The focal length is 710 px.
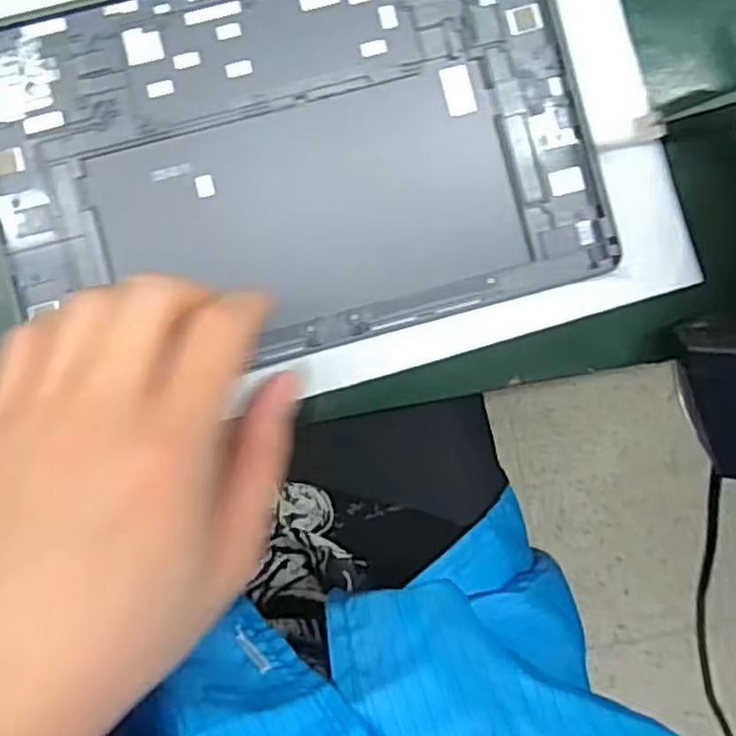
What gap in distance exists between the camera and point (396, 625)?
264 mm

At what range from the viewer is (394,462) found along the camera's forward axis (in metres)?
0.45

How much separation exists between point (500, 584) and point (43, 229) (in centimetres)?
32.1

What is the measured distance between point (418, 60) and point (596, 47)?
0.256ft

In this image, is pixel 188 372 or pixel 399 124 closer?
pixel 188 372

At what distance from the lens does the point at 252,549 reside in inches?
8.56

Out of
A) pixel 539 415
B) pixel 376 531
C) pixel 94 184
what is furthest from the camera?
pixel 539 415

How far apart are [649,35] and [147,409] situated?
0.908 feet

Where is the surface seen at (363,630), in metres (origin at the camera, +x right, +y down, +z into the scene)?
(-0.004, 0.091, 0.269)

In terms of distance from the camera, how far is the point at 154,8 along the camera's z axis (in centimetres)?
27.5

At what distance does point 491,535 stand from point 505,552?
16 millimetres

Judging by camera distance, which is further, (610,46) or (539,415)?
(539,415)

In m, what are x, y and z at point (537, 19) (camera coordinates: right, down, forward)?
(0.073, -0.152, 0.304)

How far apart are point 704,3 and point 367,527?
314mm

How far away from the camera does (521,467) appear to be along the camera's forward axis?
1.08m

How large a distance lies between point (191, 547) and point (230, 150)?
17.0 centimetres

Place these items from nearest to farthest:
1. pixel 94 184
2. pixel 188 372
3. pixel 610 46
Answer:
pixel 188 372 < pixel 94 184 < pixel 610 46

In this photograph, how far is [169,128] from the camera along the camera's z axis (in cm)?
28.4

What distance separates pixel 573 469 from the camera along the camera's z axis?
1.11 metres

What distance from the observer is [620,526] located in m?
1.12

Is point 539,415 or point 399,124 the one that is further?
point 539,415

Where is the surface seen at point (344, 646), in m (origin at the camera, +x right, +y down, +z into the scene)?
(-0.010, 0.096, 0.268)

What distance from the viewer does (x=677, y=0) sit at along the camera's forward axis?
0.32m
